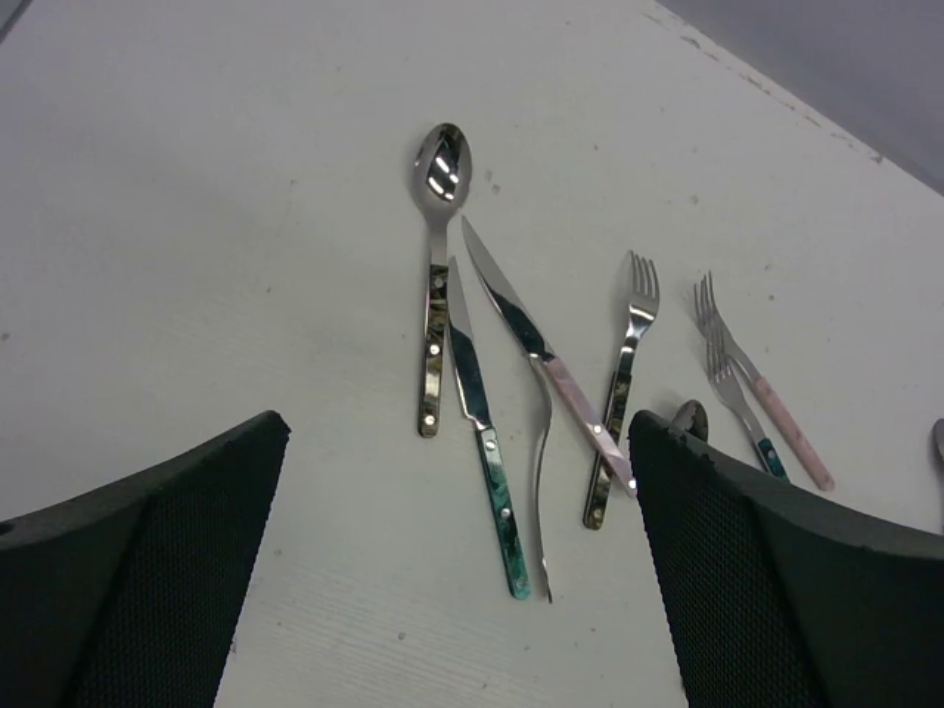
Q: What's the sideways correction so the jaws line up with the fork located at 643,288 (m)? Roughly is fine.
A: About 0.13 m right, I think.
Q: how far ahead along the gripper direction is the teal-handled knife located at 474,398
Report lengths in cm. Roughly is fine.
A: Estimated 16 cm.
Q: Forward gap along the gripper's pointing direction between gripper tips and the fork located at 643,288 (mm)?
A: Roughly 248 mm.
